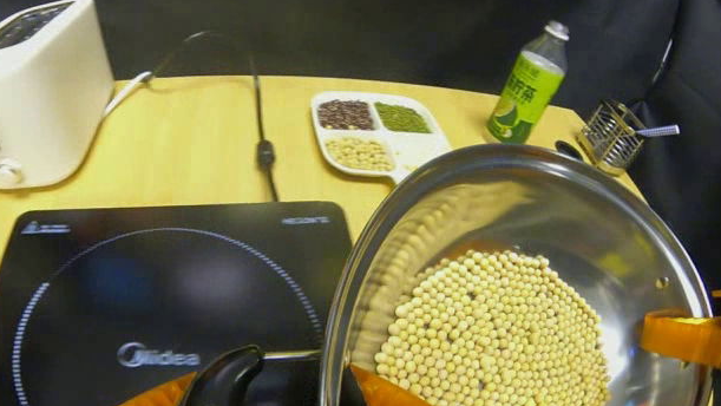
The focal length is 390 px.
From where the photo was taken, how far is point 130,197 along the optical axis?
28.9 cm

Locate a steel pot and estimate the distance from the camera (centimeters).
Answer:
[533, 176], 19.9 centimeters

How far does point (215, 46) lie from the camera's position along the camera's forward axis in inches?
18.28

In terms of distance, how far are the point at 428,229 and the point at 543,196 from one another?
8.2 cm

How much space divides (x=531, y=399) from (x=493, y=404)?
2.7 cm

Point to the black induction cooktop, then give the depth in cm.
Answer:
(120, 282), 19.2 cm

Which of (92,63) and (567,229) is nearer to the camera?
(567,229)

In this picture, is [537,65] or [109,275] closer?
[109,275]

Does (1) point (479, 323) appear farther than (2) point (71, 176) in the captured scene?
No

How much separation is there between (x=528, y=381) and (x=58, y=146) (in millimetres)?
408

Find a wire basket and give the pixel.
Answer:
(610, 132)

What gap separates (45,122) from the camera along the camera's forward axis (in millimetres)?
224

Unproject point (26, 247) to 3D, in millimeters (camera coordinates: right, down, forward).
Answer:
(-231, 34, 184)

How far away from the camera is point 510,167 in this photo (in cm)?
19.1

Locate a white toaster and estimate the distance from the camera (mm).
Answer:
[26, 91], 192 mm

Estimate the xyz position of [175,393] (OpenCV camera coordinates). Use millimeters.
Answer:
(-58, 73, 98)

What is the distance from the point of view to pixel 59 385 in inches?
5.29

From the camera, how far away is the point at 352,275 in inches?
4.98

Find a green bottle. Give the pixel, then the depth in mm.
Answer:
(528,87), 392 mm

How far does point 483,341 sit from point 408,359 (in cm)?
4.5

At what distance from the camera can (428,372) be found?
164mm

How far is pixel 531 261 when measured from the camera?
0.744 ft
